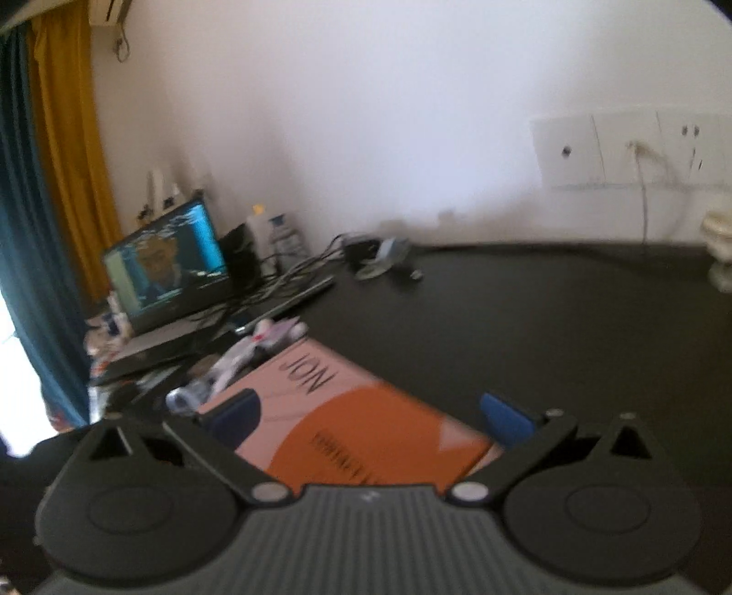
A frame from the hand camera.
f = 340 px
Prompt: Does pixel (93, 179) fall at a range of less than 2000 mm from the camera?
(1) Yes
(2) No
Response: 1

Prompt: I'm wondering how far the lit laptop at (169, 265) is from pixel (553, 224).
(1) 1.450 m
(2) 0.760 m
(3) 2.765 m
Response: 2

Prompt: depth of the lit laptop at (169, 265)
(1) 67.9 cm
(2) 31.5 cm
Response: 1

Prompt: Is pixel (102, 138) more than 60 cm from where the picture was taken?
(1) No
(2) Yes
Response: 2

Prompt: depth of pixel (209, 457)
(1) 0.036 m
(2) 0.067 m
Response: 2

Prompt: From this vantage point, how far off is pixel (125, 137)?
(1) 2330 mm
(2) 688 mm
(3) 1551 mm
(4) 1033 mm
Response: 4

